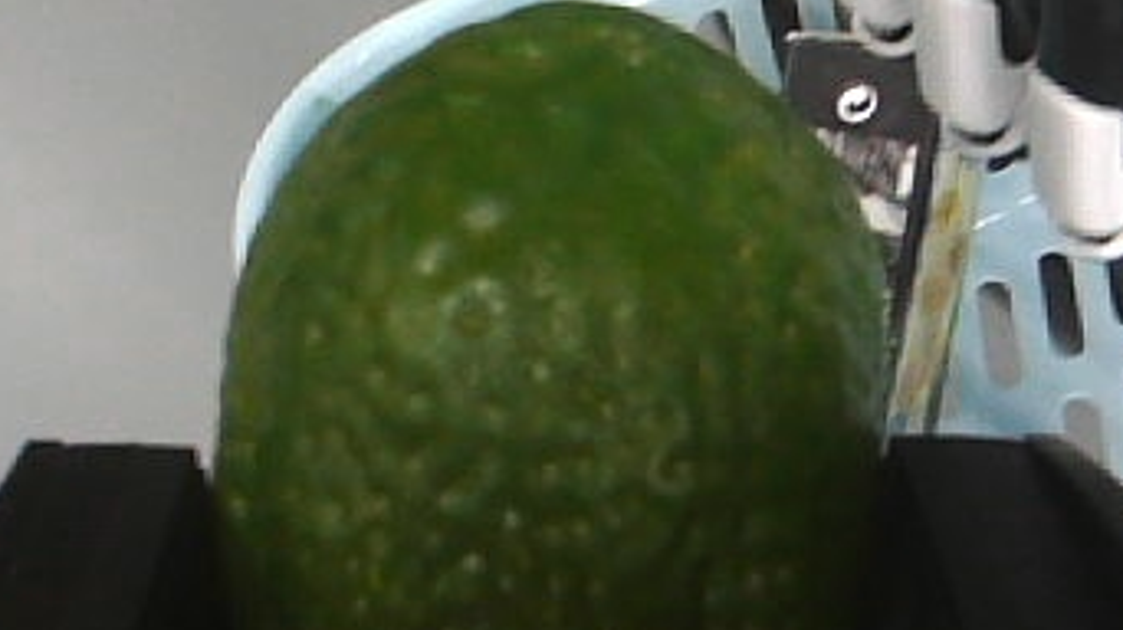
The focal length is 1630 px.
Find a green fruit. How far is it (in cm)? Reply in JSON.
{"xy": [546, 441], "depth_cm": 10.0}
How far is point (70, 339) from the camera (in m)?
1.079
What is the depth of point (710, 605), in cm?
10.3
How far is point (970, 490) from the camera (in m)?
0.109
